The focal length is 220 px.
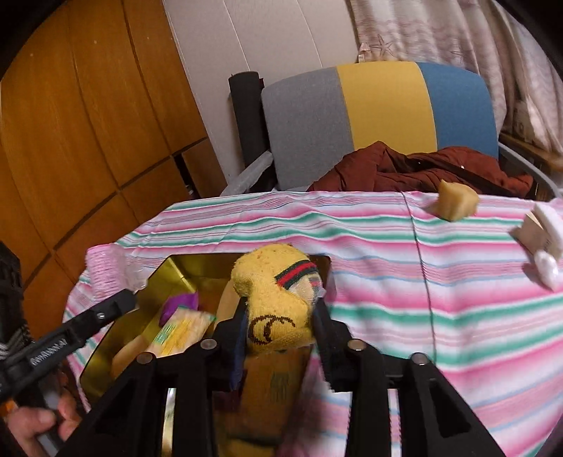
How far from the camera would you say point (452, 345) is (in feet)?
0.47

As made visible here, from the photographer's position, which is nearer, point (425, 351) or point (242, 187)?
point (425, 351)

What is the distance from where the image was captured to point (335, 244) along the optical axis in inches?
11.75

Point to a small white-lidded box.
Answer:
[538,228]

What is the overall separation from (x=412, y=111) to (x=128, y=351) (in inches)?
42.34

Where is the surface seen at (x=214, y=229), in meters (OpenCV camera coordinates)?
(-0.142, -0.037, 0.460)

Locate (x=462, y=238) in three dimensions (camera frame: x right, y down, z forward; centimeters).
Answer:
(26.5, -1.2, 23.1)

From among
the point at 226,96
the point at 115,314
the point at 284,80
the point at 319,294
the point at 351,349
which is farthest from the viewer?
the point at 226,96

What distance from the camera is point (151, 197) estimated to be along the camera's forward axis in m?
0.87

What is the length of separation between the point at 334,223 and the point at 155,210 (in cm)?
88.6

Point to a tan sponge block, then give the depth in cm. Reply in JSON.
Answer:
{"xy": [455, 204], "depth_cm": 24.5}

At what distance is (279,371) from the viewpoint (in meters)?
0.17

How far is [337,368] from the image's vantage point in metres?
0.07

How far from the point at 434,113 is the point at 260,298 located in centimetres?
98.5

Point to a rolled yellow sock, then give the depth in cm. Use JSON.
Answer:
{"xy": [274, 295], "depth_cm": 10.3}

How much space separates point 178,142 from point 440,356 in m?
1.30

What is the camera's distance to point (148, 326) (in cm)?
28.1

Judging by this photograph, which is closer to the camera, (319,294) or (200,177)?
(319,294)

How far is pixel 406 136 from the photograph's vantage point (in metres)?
0.69

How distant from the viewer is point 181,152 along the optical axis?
1.03m
